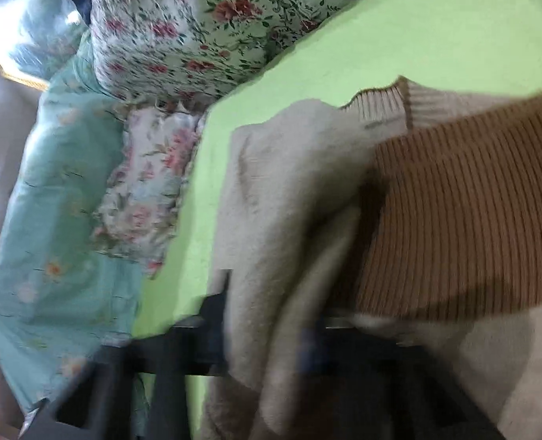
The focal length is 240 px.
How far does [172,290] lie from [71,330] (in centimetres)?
38.1

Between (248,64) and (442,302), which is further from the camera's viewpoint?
(248,64)

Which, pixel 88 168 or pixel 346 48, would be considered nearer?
pixel 346 48

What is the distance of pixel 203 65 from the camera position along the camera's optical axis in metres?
0.312

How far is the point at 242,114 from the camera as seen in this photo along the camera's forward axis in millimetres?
317

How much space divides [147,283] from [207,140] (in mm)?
408

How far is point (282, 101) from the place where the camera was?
243 mm

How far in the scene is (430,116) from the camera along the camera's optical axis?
97 mm

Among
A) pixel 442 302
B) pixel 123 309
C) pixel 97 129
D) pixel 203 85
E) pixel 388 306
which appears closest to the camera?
pixel 442 302

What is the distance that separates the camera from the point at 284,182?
0.321 feet

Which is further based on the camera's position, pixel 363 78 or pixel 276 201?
pixel 363 78

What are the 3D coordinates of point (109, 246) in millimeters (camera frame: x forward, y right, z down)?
(536, -426, 73)

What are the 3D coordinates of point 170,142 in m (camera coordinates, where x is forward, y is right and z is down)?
(0.454, -0.209, -0.162)

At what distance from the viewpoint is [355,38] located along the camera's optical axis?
0.163m

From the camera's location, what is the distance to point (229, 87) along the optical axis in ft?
1.262

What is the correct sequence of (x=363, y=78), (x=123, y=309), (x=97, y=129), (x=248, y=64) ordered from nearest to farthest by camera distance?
(x=363, y=78) → (x=248, y=64) → (x=97, y=129) → (x=123, y=309)

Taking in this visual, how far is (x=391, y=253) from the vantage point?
10.9 cm

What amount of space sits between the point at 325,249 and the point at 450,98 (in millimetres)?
104

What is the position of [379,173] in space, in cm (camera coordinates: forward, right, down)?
(12.2, 6.0, -2.5)

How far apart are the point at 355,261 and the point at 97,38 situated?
55.2 cm

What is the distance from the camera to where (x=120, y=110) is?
47.9 centimetres

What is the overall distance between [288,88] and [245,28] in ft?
0.354

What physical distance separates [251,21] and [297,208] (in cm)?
27.1
